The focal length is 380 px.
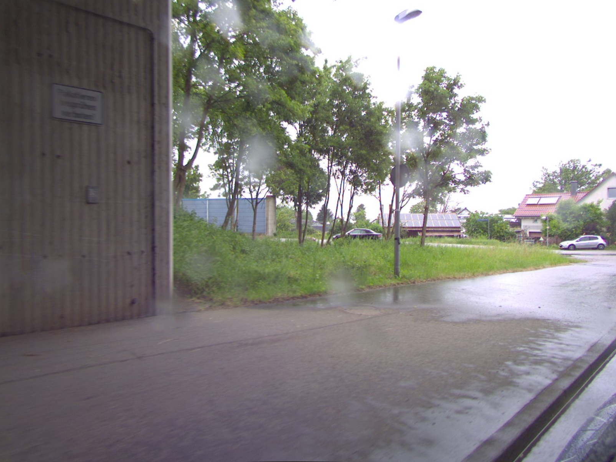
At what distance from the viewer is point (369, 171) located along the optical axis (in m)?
18.6

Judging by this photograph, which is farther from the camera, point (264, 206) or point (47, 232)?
point (264, 206)

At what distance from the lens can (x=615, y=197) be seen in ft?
151

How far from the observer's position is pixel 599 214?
43570mm

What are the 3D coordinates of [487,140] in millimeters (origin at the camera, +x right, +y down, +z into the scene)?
(9103, -4397, 19625)

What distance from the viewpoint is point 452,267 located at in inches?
455

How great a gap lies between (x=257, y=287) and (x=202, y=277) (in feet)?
3.59

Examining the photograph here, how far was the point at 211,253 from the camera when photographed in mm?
8616

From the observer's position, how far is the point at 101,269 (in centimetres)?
501

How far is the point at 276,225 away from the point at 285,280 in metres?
36.9

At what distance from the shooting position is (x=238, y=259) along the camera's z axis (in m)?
9.02

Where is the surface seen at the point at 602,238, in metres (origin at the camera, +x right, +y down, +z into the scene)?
(30.06, 0.72, 40.08)

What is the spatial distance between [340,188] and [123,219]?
1952 cm

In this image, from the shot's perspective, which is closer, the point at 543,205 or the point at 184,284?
the point at 184,284

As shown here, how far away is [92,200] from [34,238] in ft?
2.59

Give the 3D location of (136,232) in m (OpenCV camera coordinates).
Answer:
(-2.41, 0.02, 5.31)

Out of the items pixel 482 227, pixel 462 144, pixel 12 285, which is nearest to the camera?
pixel 12 285

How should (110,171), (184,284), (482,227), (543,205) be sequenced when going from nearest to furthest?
(110,171), (184,284), (482,227), (543,205)

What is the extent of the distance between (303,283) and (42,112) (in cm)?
511

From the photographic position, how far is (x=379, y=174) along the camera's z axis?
17.7 metres

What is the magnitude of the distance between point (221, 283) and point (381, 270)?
172 inches

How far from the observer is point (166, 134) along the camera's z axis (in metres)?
5.55

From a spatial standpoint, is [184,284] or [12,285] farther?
[184,284]
